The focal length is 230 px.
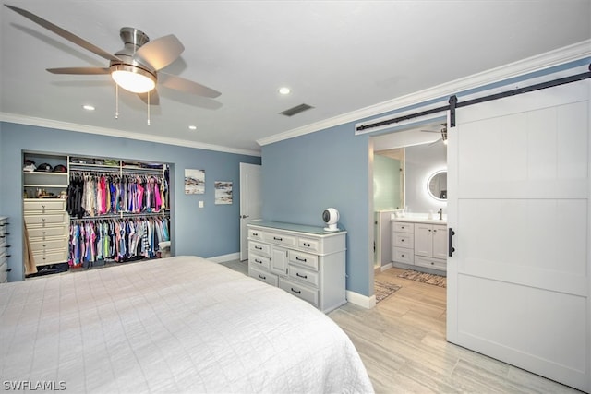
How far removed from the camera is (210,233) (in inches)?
188

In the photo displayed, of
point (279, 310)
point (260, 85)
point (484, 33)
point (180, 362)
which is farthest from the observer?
point (260, 85)

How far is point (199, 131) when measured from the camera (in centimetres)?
377

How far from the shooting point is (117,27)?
143 centimetres

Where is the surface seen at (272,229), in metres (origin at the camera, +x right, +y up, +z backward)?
(-0.32, -0.46, -3.30)

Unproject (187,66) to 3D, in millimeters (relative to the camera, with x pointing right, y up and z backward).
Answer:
(-859, 1040, -1870)

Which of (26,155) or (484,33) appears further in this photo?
(26,155)

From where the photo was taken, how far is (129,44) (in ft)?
4.85

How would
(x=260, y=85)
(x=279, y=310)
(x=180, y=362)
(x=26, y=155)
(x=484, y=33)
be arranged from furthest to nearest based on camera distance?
1. (x=26, y=155)
2. (x=260, y=85)
3. (x=484, y=33)
4. (x=279, y=310)
5. (x=180, y=362)

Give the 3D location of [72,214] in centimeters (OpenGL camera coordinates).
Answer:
(-392, -31, -412)

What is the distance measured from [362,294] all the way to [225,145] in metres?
3.72

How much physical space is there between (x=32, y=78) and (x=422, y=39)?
3148 millimetres

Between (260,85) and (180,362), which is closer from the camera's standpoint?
(180,362)

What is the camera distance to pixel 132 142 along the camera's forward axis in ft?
12.7

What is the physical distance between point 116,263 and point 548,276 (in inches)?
240

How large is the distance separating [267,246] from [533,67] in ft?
10.6

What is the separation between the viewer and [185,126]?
11.5 feet

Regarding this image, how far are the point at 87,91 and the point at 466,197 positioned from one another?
374 cm

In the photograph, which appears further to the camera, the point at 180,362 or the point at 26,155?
the point at 26,155

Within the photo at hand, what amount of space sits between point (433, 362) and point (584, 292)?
1161 mm

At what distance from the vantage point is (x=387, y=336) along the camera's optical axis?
2318mm

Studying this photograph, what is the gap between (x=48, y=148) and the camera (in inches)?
126

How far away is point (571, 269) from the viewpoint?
5.47ft
